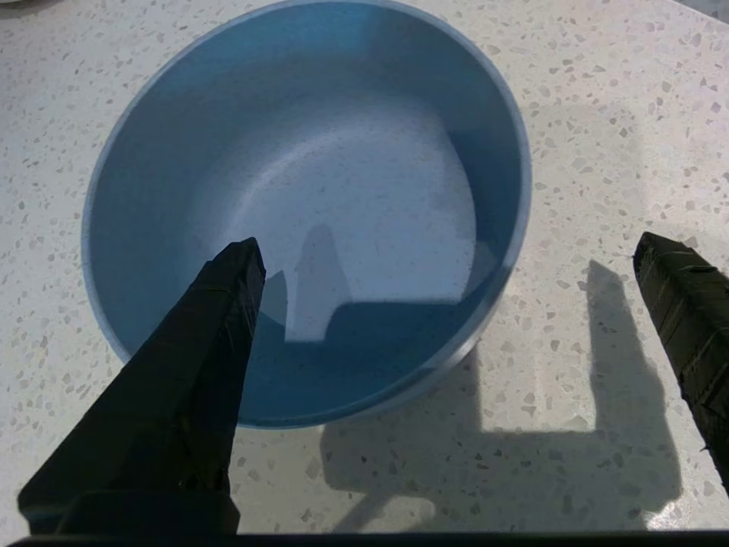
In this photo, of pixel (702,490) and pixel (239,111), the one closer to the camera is pixel (702,490).
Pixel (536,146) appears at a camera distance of 0.172 m.
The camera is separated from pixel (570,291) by 0.154 m.
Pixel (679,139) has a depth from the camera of 0.159 m.
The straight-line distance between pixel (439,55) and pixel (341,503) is 0.140 m.
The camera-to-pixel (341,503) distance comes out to 0.152 m.
